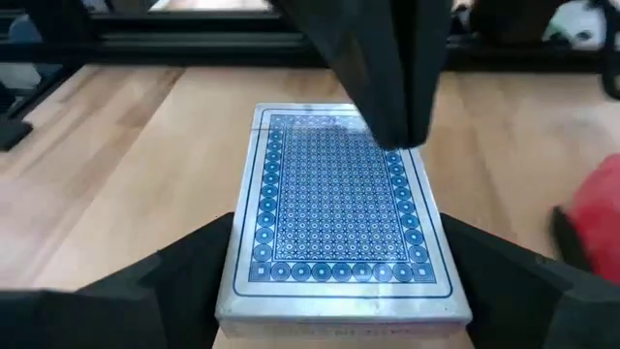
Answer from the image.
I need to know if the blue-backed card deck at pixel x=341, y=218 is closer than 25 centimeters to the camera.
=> yes
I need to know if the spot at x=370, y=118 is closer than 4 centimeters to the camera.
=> no
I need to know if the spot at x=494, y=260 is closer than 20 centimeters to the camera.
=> yes
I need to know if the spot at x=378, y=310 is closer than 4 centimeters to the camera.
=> no
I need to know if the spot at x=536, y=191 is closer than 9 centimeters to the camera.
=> no
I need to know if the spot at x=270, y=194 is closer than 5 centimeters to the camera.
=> no
